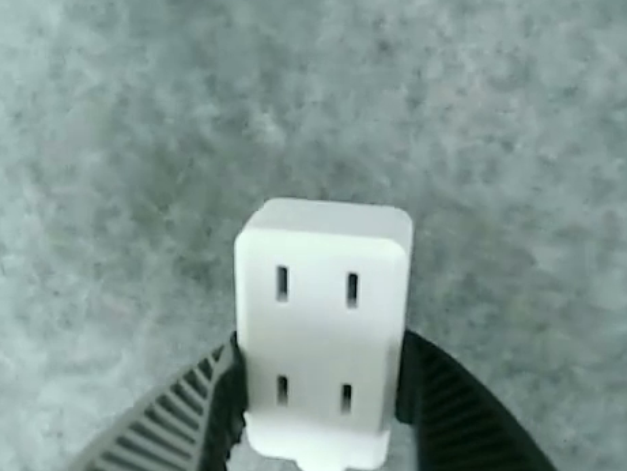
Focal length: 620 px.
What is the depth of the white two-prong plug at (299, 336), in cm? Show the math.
Physical size ≈ 3.1 cm
Edges: (238, 331), (400, 345)
Apparent size = sqrt((400 - 238)^2 + (345 - 331)^2) = 163 px
Distance = focal length * physical size / apparent size = 620 * 3.1 / 163 = 11.8 cm
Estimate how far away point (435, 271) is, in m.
0.131
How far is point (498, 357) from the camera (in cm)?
13.7
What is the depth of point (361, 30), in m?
0.116
